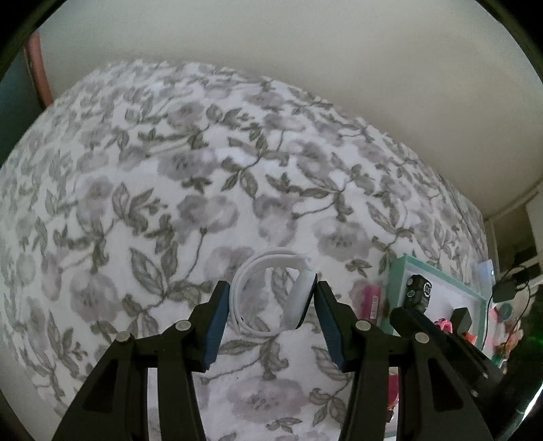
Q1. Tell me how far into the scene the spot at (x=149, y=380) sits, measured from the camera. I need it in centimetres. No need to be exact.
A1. 14

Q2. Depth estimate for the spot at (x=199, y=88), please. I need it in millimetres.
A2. 299

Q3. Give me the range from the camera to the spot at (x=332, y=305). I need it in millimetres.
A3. 93

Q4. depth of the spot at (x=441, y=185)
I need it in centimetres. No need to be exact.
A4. 35

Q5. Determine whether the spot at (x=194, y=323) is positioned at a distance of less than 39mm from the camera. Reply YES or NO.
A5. NO

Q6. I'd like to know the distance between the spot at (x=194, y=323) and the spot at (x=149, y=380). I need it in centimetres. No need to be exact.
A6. 14

